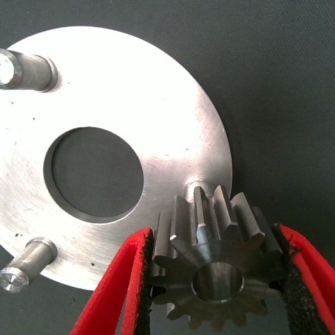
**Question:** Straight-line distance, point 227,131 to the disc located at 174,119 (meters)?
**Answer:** approx. 0.027 meters

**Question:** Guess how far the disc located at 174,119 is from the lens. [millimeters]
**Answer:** approx. 123 millimeters

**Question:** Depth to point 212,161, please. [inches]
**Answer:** approx. 5.0 inches

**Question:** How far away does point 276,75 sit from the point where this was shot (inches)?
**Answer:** approx. 4.7 inches

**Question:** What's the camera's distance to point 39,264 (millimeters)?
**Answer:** approx. 135 millimeters

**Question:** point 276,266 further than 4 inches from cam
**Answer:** no

